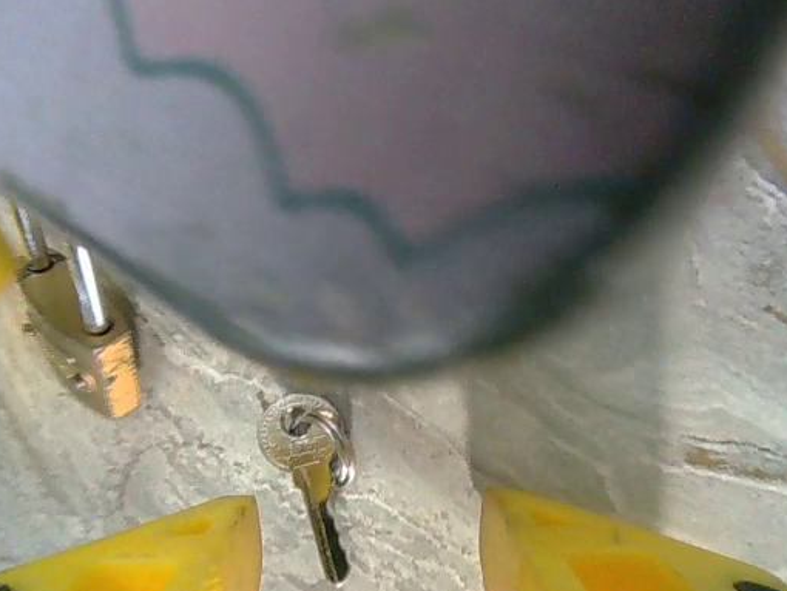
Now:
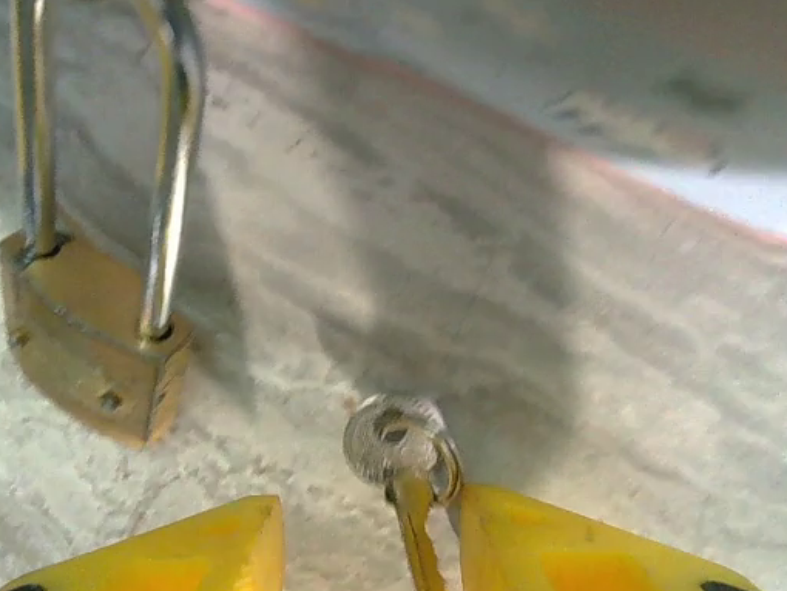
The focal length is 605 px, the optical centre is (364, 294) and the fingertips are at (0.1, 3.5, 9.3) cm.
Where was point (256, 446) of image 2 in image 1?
[199, 425]
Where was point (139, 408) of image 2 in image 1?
[95, 387]
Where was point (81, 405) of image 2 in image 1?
[66, 382]
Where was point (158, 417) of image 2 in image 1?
[113, 395]
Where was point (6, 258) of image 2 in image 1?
[15, 273]
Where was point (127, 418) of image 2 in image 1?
[93, 395]
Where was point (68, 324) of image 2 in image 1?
[44, 321]
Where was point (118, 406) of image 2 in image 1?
[85, 384]
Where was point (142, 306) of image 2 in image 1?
[81, 310]
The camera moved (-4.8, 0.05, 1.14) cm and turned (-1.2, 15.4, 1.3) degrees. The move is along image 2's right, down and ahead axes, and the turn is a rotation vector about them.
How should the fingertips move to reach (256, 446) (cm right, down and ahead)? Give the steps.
Same point in image 1: (199, 425)
Lens distortion: small
With the camera's turn undone = (199, 425) rotated by (1.2, -15.4, -1.3) degrees = (10, 433)
Parallax in x = 10 - 256 = -246 px
Pixels from centre = 10 - 364 = -354 px
Depth = (focal length * move right - pixels from centre * move ahead) / parallax = (605 * (-4.8) - (-354) * 1.14) / (-246) = (-2904 - (-403.56)) / (-246) = -2500.44 / (-246) = 10.2 cm
Right of the camera = (x - centre x) * depth / focal length = (256 - 364) * 10.2 / 605 = -1.8 cm
Down from the camera = (y - centre y) * depth / focal length = (446 - 294) * 10.2 / 605 = 2.6 cm
Offset = (right, down, depth) - fingertips = (-1.8, 2.6, 10.2) - (0.1, 3.5, 9.3) = (-1.9, -0.9, 0.9) cm
Between the fingers? maybe
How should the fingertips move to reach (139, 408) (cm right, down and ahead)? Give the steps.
Same point in image 1: (95, 387)
Lens distortion: small
With the camera's turn undone = (95, 387) rotated by (1.2, -15.4, -1.3) degrees = (-128, 399)
Parallax in x = -128 - 139 = -267 px
Pixels from centre = -128 - 364 = -492 px
Depth = (focal length * move right - pixels from centre * move ahead) / parallax = (605 * (-4.8) - (-492) * 1.14) / (-267) = (-2904 - (-560.88)) / (-267) = -2343.12 / (-267) = 8.8 cm
Right of the camera = (x - centre x) * depth / focal length = (139 - 364) * 8.8 / 605 = -3.3 cm
Down from the camera = (y - centre y) * depth / focal length = (408 - 294) * 8.8 / 605 = 1.7 cm
Offset = (right, down, depth) - fingertips = (-3.3, 1.7, 8.8) - (0.1, 3.5, 9.3) = (-3.4, -1.8, -0.5) cm
Between the fingers? no
